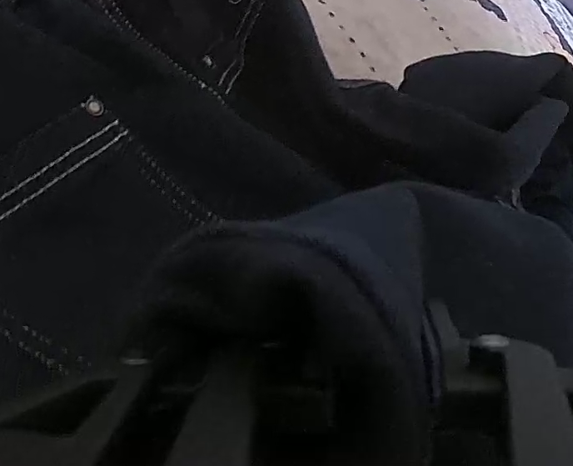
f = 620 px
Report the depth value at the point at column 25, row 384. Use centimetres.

approximately 16.2 centimetres

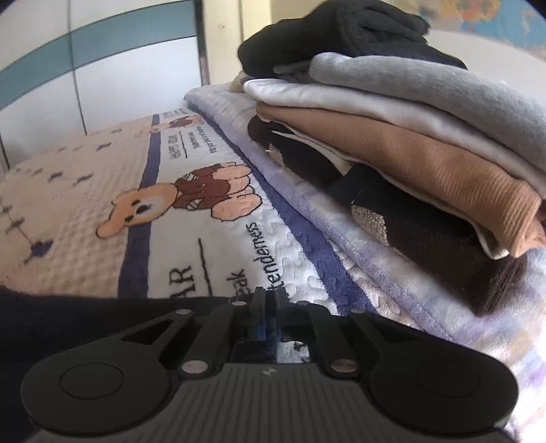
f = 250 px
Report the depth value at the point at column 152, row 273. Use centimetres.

approximately 22.3 centimetres

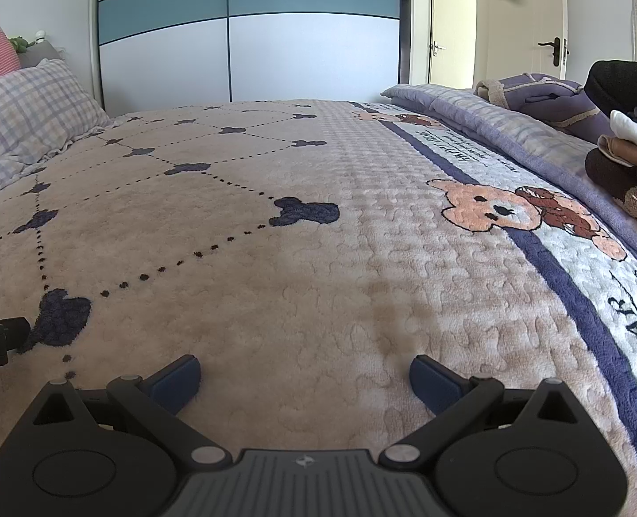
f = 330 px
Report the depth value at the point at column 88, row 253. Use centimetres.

approximately 21.3 centimetres

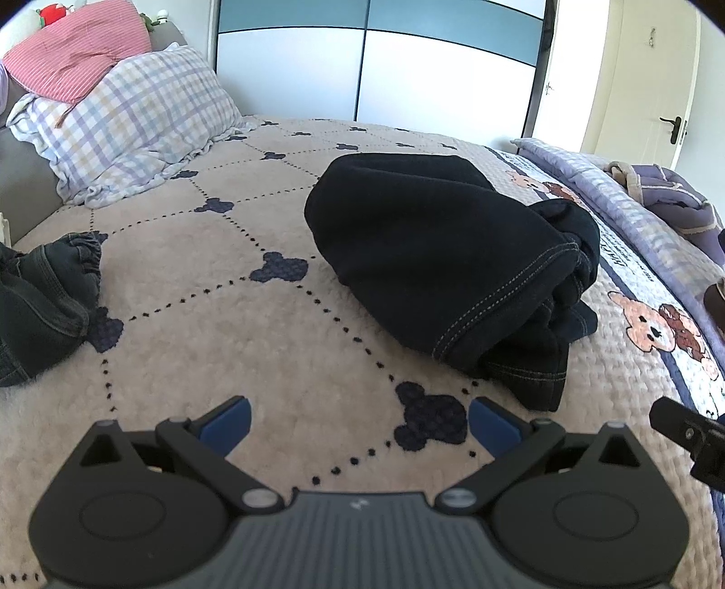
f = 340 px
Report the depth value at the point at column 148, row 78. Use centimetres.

approximately 50.3 centimetres

